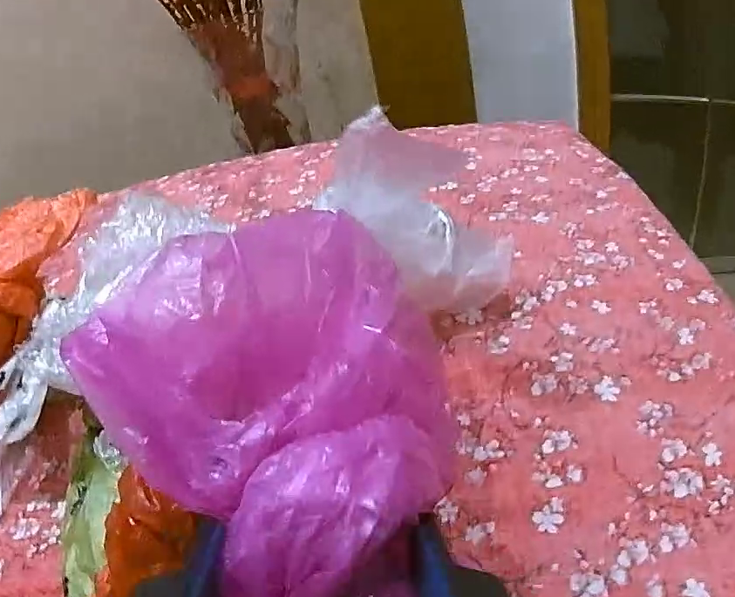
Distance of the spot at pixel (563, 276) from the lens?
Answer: 26.3 centimeters
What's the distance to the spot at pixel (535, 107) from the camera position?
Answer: 89.4 centimeters
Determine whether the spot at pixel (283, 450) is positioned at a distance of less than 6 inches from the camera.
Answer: yes
